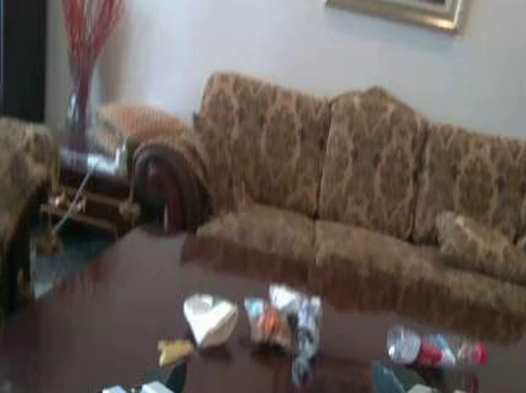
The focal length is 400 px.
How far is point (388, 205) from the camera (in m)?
2.159
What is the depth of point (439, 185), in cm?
213.7
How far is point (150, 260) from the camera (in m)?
1.046
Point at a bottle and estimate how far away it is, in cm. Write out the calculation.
Pixel: (441, 351)
Edges: (387, 341), (484, 360)
Apparent size = √((484 − 387)² + (360 − 341)²) = 99 px
Actual size ≈ 20.9 cm
Distance from the camera = focal length × actual size ÷ apparent size = 400 × 20.9 ÷ 99 = 84.4 cm
